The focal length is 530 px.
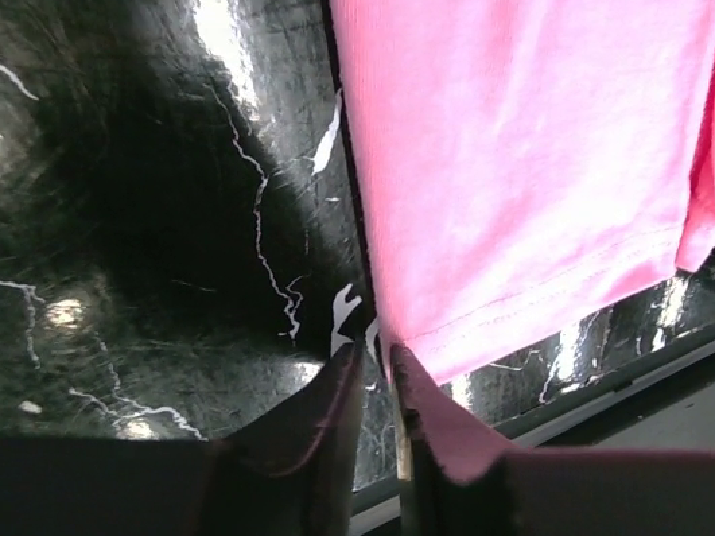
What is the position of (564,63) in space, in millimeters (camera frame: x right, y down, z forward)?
(51, -50, 129)

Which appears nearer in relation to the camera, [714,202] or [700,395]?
[714,202]

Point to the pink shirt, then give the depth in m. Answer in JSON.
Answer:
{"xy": [525, 139], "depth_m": 0.134}

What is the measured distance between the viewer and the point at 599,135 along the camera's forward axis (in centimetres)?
14.2

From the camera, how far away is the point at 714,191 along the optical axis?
6.58 inches

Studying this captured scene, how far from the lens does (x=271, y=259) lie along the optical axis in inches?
5.02

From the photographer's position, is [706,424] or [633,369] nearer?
[633,369]

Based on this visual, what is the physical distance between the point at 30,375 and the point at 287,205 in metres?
0.07

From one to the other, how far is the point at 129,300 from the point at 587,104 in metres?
0.12

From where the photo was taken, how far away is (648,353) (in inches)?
8.56

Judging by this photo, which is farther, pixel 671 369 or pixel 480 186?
pixel 671 369

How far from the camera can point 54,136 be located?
0.10 metres

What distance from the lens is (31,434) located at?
12.3 centimetres

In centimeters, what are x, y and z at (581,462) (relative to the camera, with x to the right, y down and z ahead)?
(1.4, 1.2, 3.2)

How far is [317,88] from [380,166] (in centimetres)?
2.2

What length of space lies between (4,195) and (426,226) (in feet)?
0.29

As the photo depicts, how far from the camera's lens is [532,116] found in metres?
0.13

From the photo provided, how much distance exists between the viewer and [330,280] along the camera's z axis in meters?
0.14
